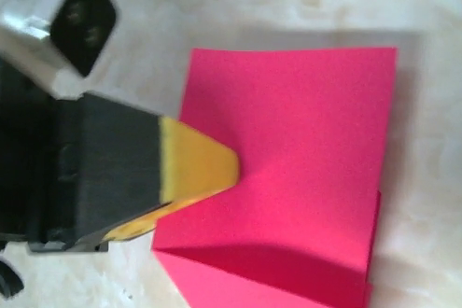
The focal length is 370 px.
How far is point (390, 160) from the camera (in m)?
0.15
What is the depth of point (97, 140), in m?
0.14
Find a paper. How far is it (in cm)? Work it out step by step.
Location: (264, 257)
Opposite edges: (180, 211), (373, 233)
Size in the image = sqrt((373 - 180)^2 + (233 - 211)^2) = 194 px
Real size: about 8.4 cm
Depth = focal length * real size / size in the image = 370 * 8.4 / 194 = 16.0 cm
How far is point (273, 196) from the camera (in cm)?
16.3
